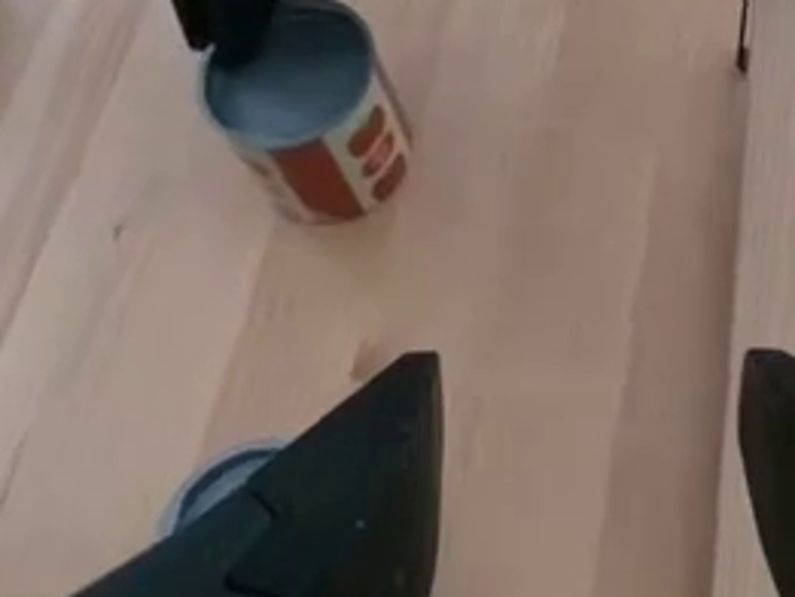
Query: Would a 0.09m slot accommodate the can at (303, 105) widthwise?
Result: Yes
Query: how far away is the can at (303, 105) from the camera in this shot
[metres] Round it. Digits only.
Result: 0.32
